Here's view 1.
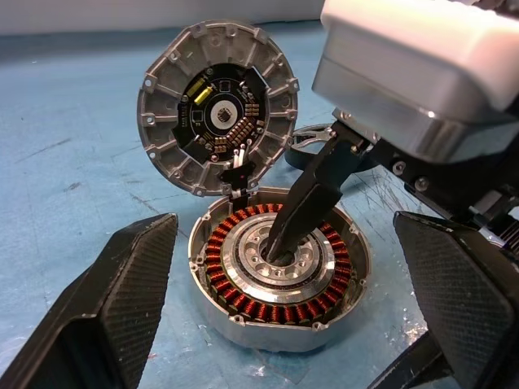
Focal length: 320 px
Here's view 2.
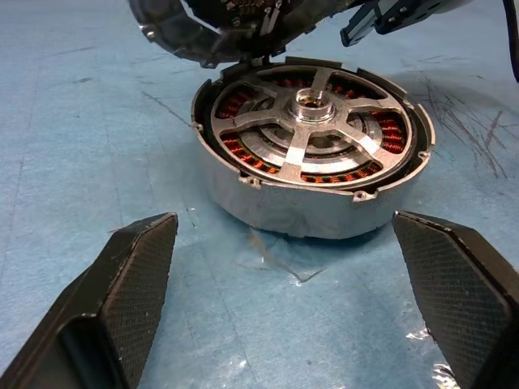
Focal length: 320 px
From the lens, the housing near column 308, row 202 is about 101 millimeters away.
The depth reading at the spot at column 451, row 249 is 73 millimeters.
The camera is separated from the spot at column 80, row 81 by 214 millimeters.
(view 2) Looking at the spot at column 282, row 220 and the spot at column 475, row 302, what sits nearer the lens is the spot at column 475, row 302.
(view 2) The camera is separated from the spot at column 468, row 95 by 230 millimeters.
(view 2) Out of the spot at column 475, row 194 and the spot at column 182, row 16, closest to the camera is the spot at column 182, row 16.
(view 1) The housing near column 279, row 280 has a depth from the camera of 158 millimeters.
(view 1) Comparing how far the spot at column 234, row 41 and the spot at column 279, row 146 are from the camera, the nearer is the spot at column 234, row 41.
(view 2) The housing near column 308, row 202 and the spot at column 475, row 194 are 98 millimeters apart.
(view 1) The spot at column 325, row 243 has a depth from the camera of 179 millimeters.
